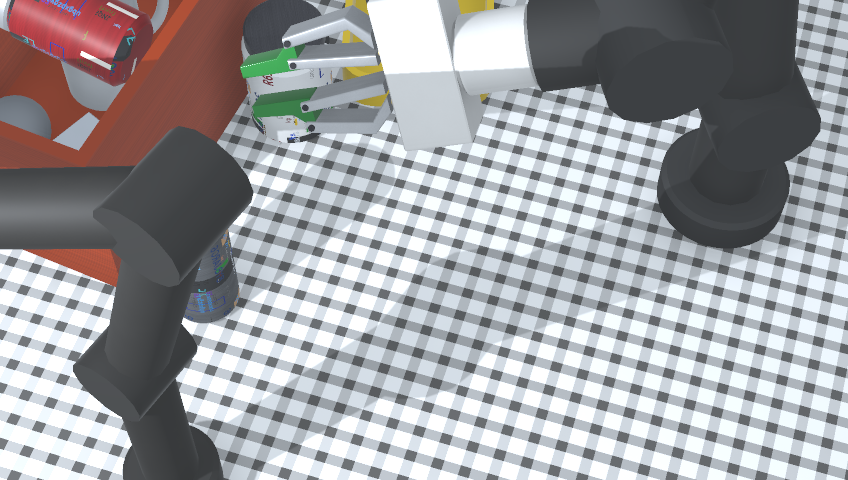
depth reading for the point at (117,198) - 0.711 meters
the point at (146,0) distance from viewpoint - 1.367 meters
distance the point at (145,138) to the point at (117,198) - 0.443 meters
